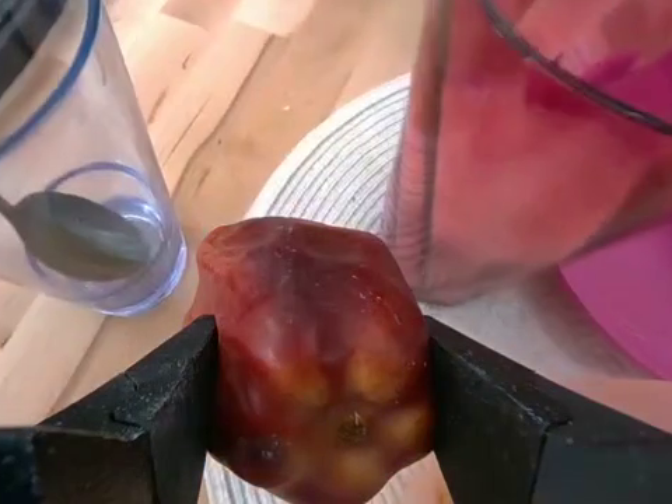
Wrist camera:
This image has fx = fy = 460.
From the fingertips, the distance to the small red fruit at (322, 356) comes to 0.030 metres.
